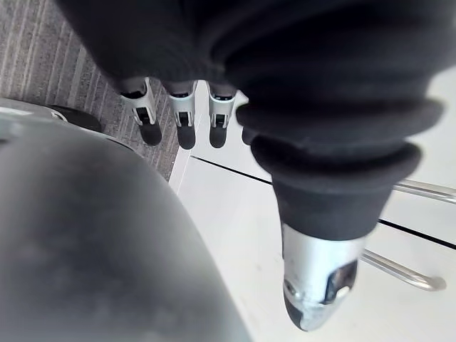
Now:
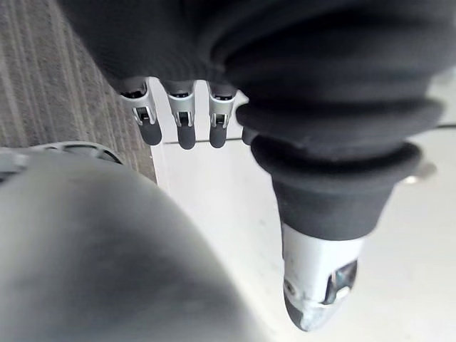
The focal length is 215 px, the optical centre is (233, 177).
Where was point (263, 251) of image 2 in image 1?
[234, 283]
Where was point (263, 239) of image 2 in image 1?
[239, 269]
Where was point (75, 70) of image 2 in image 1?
hidden
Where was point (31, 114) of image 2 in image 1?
[76, 59]
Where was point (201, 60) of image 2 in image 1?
on the gripper
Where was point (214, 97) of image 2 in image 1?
on the gripper
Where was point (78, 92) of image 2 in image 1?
hidden
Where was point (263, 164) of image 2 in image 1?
on the gripper
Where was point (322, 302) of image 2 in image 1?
on the gripper
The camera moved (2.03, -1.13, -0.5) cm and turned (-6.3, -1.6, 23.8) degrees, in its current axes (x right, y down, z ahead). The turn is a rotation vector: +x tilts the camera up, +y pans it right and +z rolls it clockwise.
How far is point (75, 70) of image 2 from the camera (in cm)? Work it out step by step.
Same point in image 1: hidden, so can't triangulate
Estimated depth ≈ 47.1 cm
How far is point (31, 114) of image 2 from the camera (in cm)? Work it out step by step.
Same point in image 1: (76, 59)
Lens distortion: small
Corrected for the turn = (76, 59) rotated by (6.3, 1.6, -23.8) degrees = (38, 107)
Parallax in x = 38 − 31 = 7 px, too small to triangulate
Estimated depth ≈ 44.1 cm
